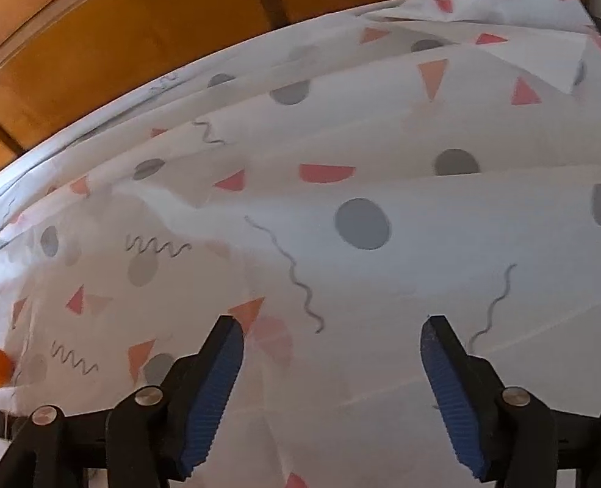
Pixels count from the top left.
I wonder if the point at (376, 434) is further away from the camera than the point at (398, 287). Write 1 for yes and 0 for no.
0
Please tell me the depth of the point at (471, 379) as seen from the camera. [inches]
Estimated at 3.1 inches.
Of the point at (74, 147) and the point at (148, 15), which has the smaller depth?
The point at (148, 15).
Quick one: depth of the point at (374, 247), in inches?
About 7.9 inches from the camera.
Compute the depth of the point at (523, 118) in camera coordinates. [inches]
I'd say 8.7 inches.
